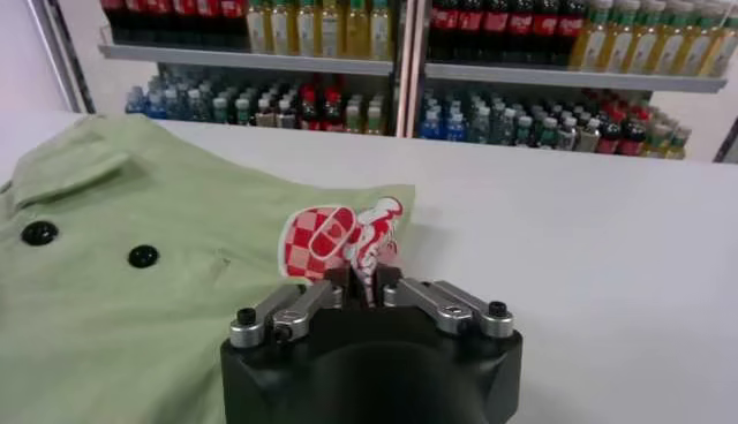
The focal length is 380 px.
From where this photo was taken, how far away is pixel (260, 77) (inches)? 56.3
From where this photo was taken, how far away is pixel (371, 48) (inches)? 45.1
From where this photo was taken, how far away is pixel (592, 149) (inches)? 48.7
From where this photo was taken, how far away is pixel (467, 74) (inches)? 44.5
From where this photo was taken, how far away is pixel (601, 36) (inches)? 42.8
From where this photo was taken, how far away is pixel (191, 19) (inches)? 44.6
